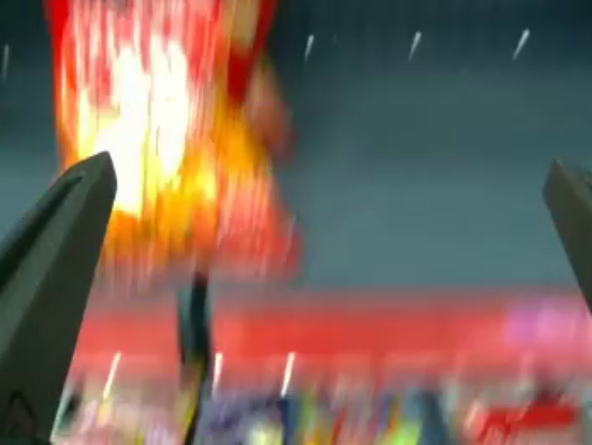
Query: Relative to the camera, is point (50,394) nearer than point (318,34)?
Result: yes
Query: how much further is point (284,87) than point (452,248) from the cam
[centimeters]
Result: 14.4
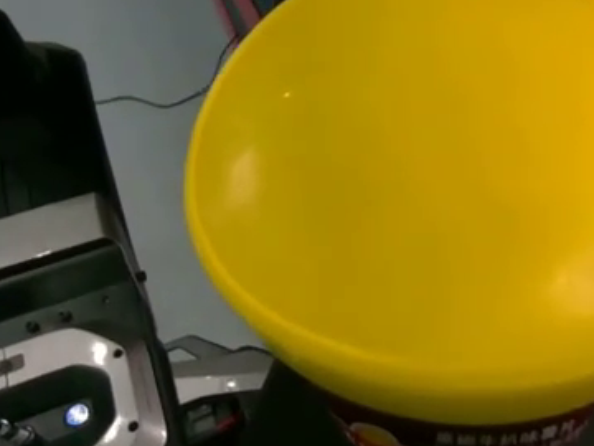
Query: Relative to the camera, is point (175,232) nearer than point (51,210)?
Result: no
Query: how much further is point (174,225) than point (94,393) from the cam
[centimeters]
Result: 105.6
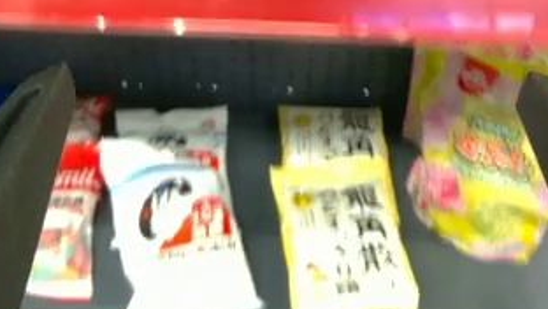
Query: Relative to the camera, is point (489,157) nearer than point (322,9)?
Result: no
